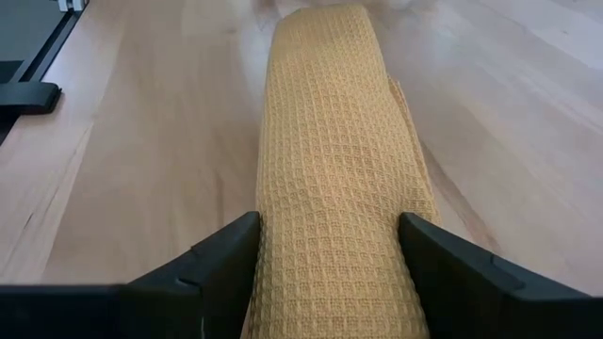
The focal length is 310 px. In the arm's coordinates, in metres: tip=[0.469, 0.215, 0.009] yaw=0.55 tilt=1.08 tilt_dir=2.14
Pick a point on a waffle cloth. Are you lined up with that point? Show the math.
Waffle cloth: at (342, 175)
Where the gripper would land if lowered straight down: (331, 222)
Error right in the image ≈ 0.005 m
Error up in the image ≈ 0.011 m
Image right, in the arm's axes = (cos(yaw), sin(yaw)) = (cos(0.55), sin(0.55)) = (0.853, 0.523)
Image up, in the arm's axes = (-sin(yaw), cos(yaw)) = (-0.523, 0.853)
Move = error right * image right + error up * image up = 0.005 * (0.853, 0.523) + 0.011 * (-0.523, 0.853) = (-0.001, 0.012) m
Target = tip + move = (0.469, 0.215) + (-0.001, 0.012) = (0.468, 0.227) m
Distance to move = sqrt((-0.001)^2 + 0.012^2) = 0.012 m
Lined up (within 0.02 m)? 0.012 < 0.02, so yes
